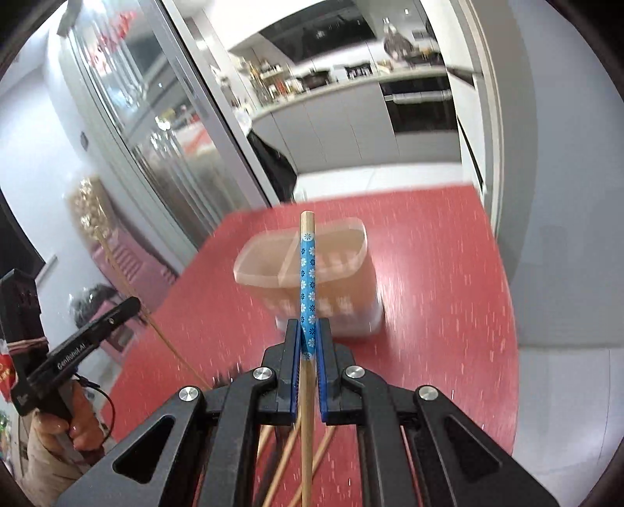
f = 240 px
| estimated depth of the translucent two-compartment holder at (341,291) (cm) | 25.0 |
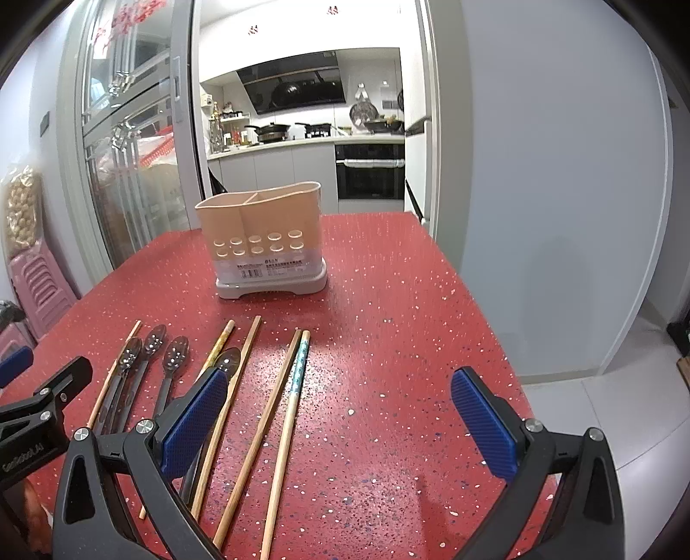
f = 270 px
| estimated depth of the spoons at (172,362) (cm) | 22.8 |
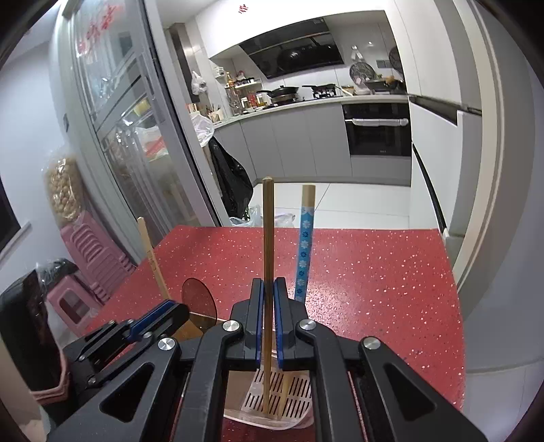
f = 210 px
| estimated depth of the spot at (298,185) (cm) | 202.8 |
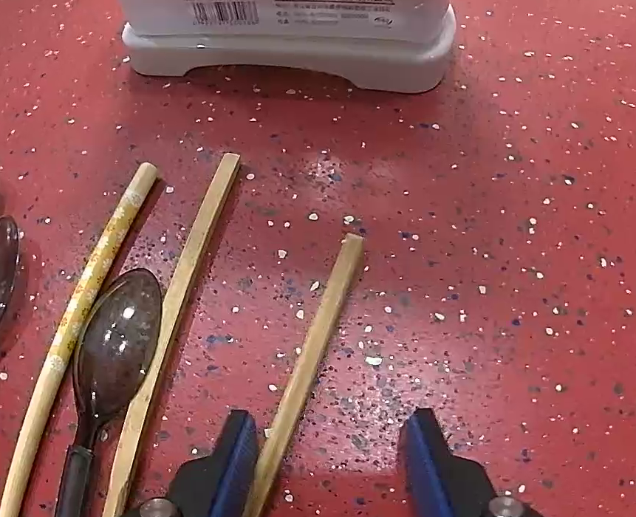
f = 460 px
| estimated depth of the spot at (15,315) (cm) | 14.4 |
